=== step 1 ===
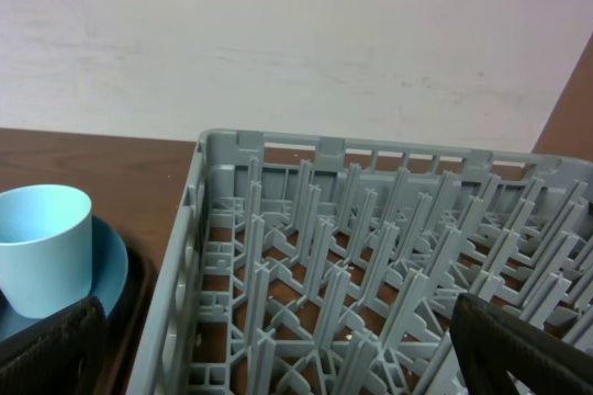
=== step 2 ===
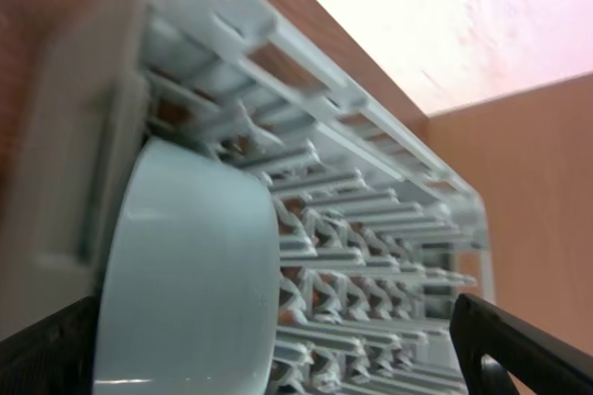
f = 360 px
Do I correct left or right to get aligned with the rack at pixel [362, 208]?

right

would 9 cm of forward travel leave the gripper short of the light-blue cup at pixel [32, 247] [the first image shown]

Yes

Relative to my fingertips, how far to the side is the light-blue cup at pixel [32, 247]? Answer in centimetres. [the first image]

left: 15.2

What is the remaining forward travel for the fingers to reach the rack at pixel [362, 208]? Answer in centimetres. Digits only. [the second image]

24.5

